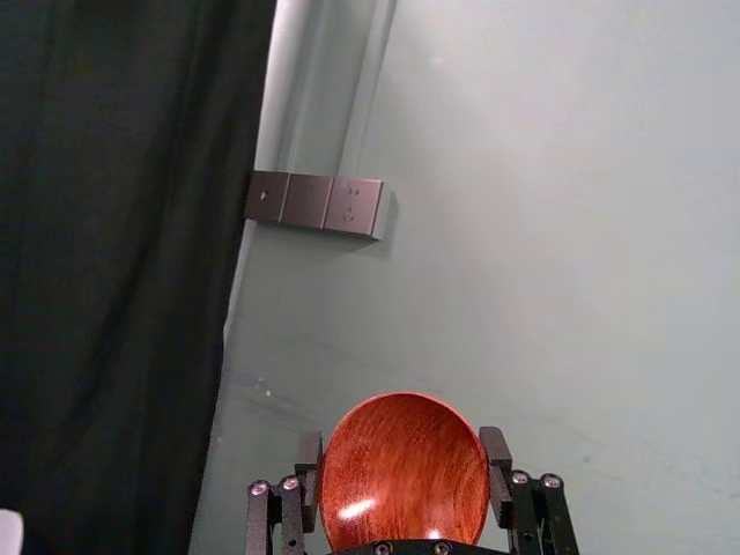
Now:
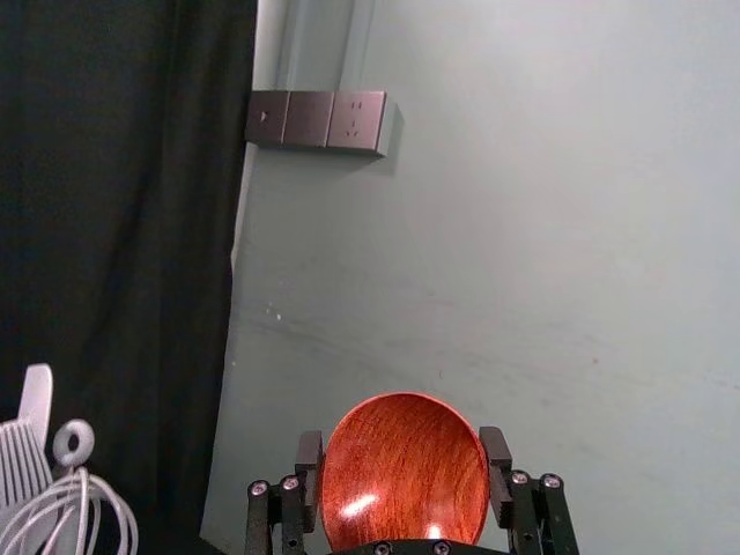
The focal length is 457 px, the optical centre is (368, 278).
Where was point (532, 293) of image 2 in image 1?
[523, 384]
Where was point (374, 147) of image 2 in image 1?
[369, 232]
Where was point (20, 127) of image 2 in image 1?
[26, 205]
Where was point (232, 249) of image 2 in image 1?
[226, 322]
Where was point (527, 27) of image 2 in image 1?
[517, 128]
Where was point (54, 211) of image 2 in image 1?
[51, 284]
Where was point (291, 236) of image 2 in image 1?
[285, 312]
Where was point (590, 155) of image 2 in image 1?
[578, 252]
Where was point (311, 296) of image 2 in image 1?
[302, 374]
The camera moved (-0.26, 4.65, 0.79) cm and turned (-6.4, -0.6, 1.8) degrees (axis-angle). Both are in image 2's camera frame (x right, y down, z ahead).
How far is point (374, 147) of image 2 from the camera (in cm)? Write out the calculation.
Match in image 1: (369, 232)
Lens distortion: small
Corrected for the turn = (369, 232) rotated by (6.4, 0.6, -1.8) degrees = (372, 180)
Parallax in y = 180 - 147 = 33 px
Pixels from centre = 180 - 278 = -98 px
Depth = (focal length · move down - pixels from centre · move ahead) / parallax = (457 · 4.65 - (-98) · 0.79) / 33 = (2125.05 - (-77.42)) / 33 = 2202.47 / 33 = 66.7 cm
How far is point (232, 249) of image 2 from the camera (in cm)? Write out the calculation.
Match in image 1: (226, 322)
Lens distortion: small
Corrected for the turn = (226, 322) rotated by (6.4, 0.6, -1.8) degrees = (233, 275)
Parallax in y = 275 - 249 = 26 px
Pixels from centre = 275 - 278 = -3 px
Depth = (focal length · move down - pixels from centre · move ahead) / parallax = (457 · 4.65 - (-3) · 0.79) / 26 = (2125.05 - (-2.37)) / 26 = 2127.42 / 26 = 81.8 cm
